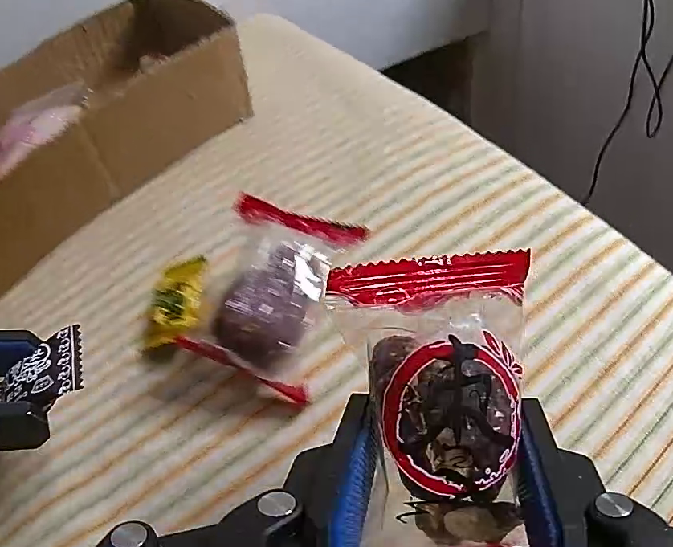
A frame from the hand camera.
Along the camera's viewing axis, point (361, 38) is 20.1 inches out.
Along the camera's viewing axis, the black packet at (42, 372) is 5.5 inches out.
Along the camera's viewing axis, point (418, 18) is 20.9 inches out.
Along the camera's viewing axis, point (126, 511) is 6.4 inches out.
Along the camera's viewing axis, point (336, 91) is 11.8 inches out.
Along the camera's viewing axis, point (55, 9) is 12.3 inches out.
